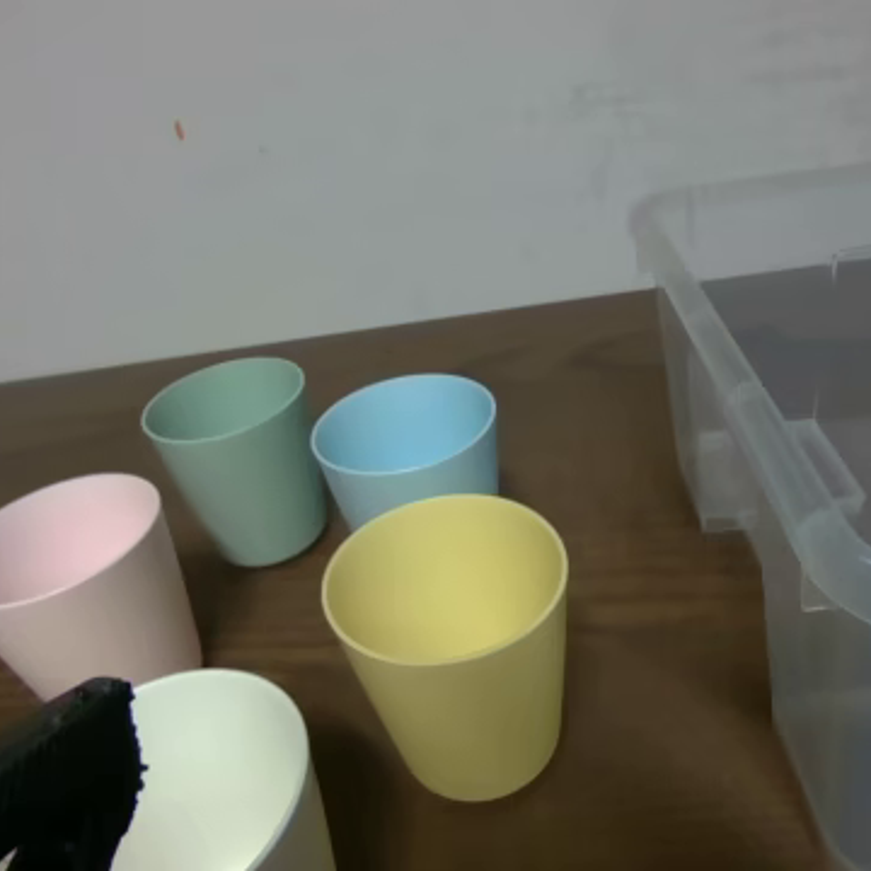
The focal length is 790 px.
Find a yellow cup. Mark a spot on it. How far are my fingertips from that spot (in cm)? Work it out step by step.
Where the fingertips would meet: pixel (489, 715), depth ≈ 9.5 cm
Yellow cup: pixel (446, 579), depth ≈ 28.5 cm
Forward = object depth − fingertip depth = 28.5 − 9.5 = 19.0 cm
Right of the fingertips ≈ -1.7 cm
Down from the fingertips ≈ 1.8 cm
Straight-line distance = √(forward² + right² + down²) = √(19.0² + (-1.7)² + 1.8²) = 19.2 cm
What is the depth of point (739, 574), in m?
0.340
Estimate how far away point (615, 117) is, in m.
0.526
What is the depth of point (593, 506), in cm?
39.3
